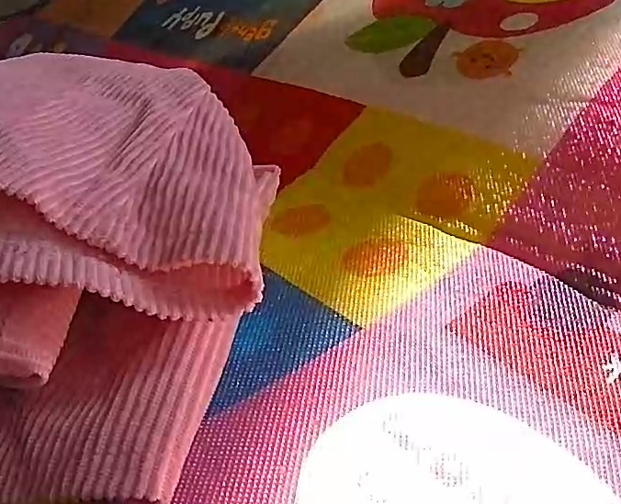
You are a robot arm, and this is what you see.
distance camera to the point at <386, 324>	9.1 inches.
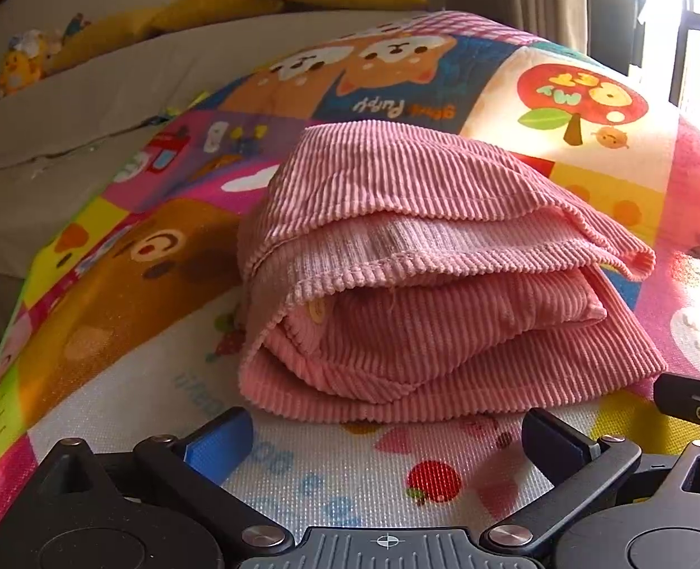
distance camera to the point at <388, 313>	6.3 inches.
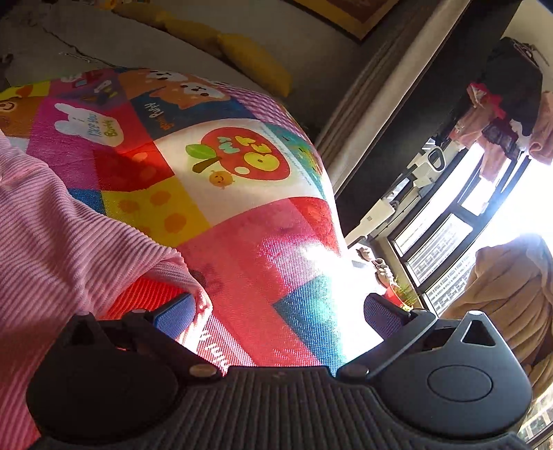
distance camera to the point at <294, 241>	10.4 inches.
